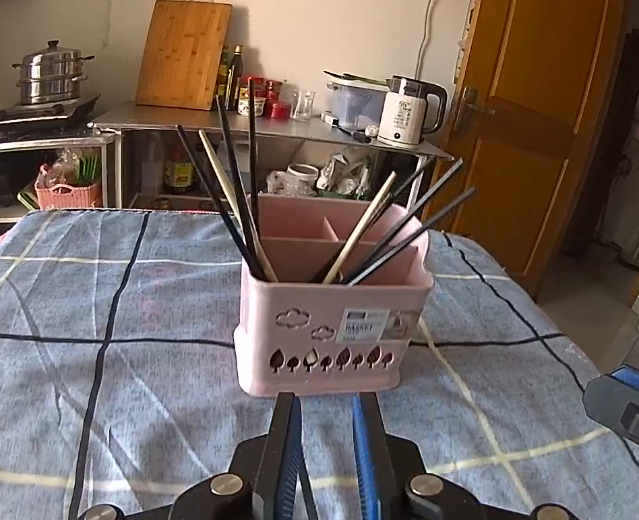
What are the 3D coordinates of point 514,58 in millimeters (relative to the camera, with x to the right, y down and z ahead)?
(738, -796, 1339)

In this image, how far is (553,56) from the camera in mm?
1351

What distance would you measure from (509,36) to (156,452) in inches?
65.31

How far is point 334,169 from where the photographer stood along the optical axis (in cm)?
163.3

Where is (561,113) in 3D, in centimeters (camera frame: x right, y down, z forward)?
(103.0, -65.6, 149.0)

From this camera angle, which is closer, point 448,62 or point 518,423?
point 518,423

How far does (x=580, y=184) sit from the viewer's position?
66.42 inches

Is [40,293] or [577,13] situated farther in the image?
[577,13]

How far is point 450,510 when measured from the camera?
66 mm

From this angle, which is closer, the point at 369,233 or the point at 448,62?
the point at 369,233

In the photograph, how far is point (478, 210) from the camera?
1.647 metres

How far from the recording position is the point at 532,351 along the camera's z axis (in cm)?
44.6

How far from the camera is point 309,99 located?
1565 mm

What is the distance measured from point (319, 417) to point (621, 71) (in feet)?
11.140

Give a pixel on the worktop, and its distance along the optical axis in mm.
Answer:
(33, 399), 268 mm

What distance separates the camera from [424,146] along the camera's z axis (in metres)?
1.429

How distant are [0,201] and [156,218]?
107.7 centimetres

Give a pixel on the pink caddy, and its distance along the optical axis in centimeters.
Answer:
[333,338], 32.5 centimeters

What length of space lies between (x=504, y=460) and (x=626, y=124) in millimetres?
3429
